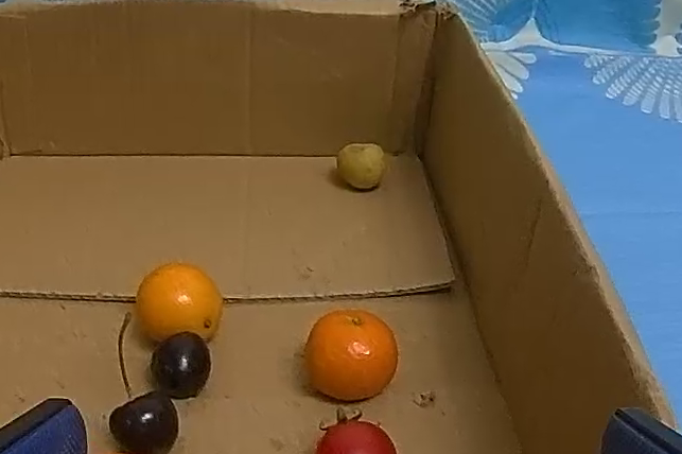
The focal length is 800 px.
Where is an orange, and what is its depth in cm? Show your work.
Location: (349, 347)
Opposite edges: (304, 355), (398, 355)
Apparent size = 398 − 304 = 94 px
Physical size ≈ 3.9 cm
Depth = focal length × physical size / apparent size = 800 × 3.9 / 94 = 33.2 cm
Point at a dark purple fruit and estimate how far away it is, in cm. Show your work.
Location: (184, 356)
Opposite edges: (180, 333), (180, 398)
Apparent size = 398 − 333 = 65 px
Physical size ≈ 2.7 cm
Depth = focal length × physical size / apparent size = 800 × 2.7 / 65 = 33.2 cm
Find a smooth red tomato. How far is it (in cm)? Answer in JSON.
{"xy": [354, 452], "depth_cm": 27.8}
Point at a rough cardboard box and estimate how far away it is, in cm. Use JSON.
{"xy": [60, 151], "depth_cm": 47.9}
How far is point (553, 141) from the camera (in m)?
0.57
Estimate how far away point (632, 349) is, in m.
0.21
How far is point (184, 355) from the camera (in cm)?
32.6
